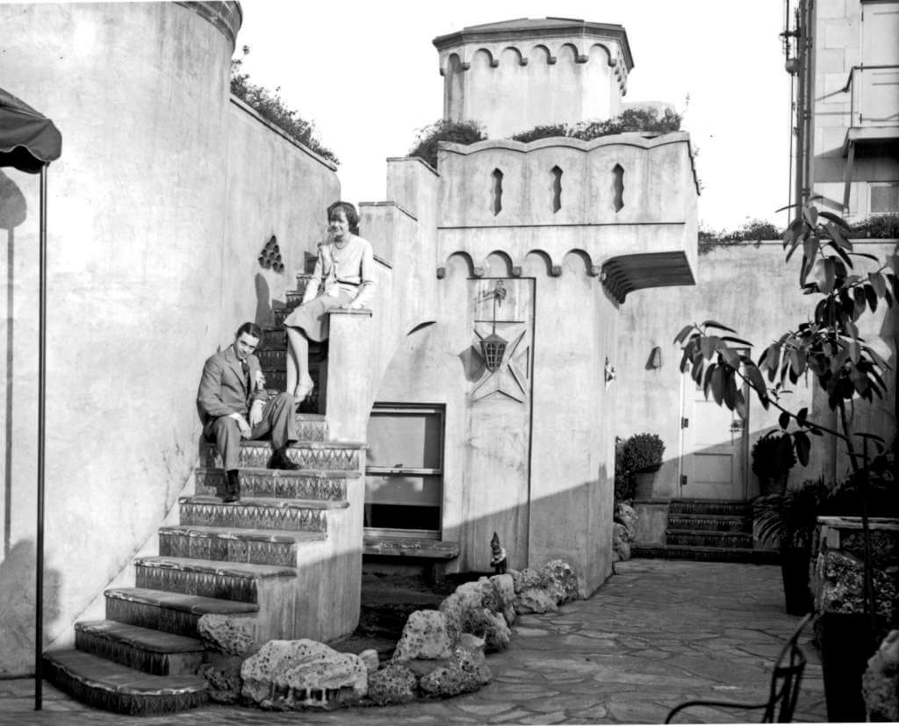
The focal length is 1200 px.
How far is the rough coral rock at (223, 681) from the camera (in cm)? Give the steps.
Edges: (220, 653), (220, 703)
Physical size ≈ 32.5 cm
Size in the image = 703 − 653 = 50 px
Distance from the camera = focal length × physical size ÷ size in the image = 1200 × 32.5 ÷ 50 = 780.0 cm
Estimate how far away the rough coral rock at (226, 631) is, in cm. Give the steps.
Edges: (197, 632), (255, 632)
Physical size ≈ 38.4 cm
Size in the image = 255 − 197 = 58 px
Distance from the camera = focal length × physical size ÷ size in the image = 1200 × 38.4 ÷ 58 = 794.5 cm
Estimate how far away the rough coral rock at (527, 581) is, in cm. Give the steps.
Edges: (513, 582), (544, 575)
Physical size ≈ 31.3 cm
Size in the image = √((544 − 513)² + (582 − 575)²) = 32 px
Distance from the camera = focal length × physical size ÷ size in the image = 1200 × 31.3 ÷ 32 = 1173.8 cm
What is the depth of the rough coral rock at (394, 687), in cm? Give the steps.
Edges: (367, 684), (416, 684)
Physical size ≈ 31.8 cm
Size in the image = 416 − 367 = 49 px
Distance from the camera = focal length × physical size ÷ size in the image = 1200 × 31.8 ÷ 49 = 778.8 cm
